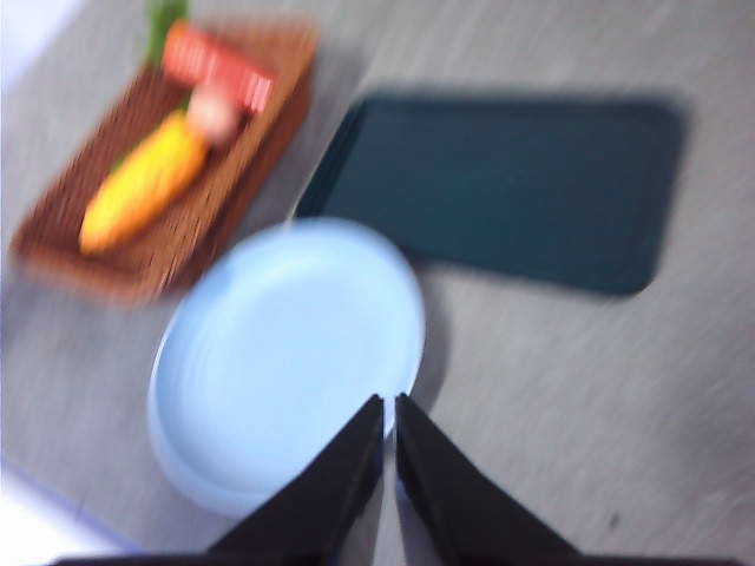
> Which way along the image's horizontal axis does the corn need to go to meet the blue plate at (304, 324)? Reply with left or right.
Right.
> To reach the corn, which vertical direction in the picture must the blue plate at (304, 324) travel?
Up.
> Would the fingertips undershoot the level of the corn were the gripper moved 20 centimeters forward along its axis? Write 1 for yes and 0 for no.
1
